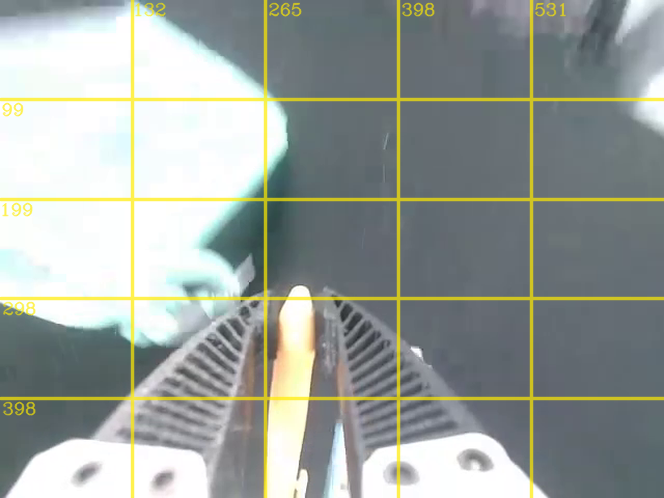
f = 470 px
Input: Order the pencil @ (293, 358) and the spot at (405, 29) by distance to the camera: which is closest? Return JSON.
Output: {"estimate": "pencil @ (293, 358)"}
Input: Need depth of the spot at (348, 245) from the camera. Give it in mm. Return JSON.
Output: {"estimate_mm": 330}
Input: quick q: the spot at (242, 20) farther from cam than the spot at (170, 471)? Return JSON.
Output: {"estimate": true}
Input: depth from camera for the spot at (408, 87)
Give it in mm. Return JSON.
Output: {"estimate_mm": 387}
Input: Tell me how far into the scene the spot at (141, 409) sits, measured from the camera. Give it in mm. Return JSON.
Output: {"estimate_mm": 86}
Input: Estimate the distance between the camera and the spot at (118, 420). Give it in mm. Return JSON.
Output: {"estimate_mm": 83}
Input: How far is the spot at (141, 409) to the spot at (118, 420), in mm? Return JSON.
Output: {"estimate_mm": 4}
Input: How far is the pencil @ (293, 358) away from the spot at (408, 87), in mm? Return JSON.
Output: {"estimate_mm": 316}
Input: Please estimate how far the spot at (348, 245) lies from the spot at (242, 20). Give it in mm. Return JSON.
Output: {"estimate_mm": 200}
